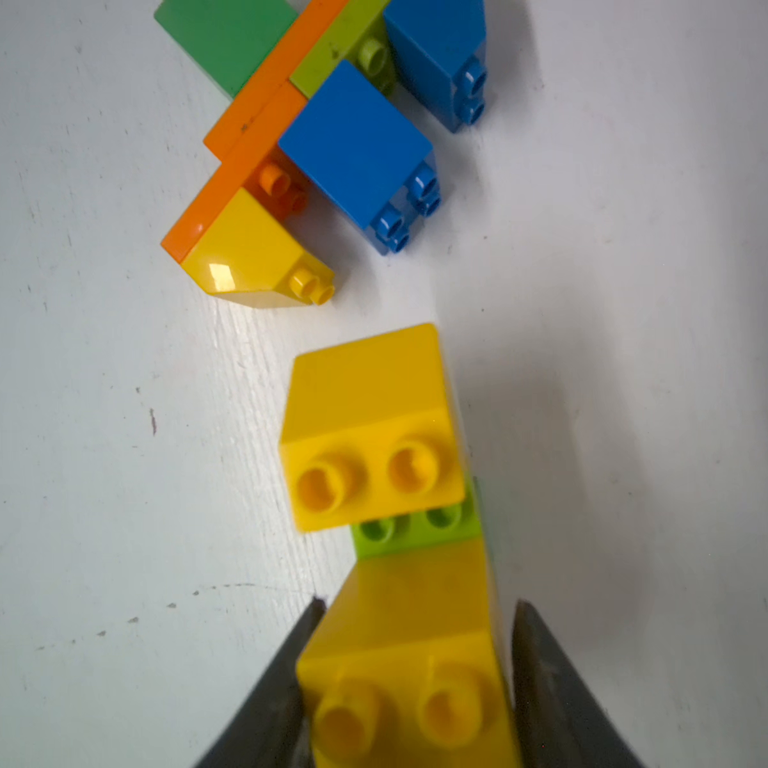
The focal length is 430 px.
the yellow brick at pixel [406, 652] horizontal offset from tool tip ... 1 mm to the left
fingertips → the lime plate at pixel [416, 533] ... 20 mm
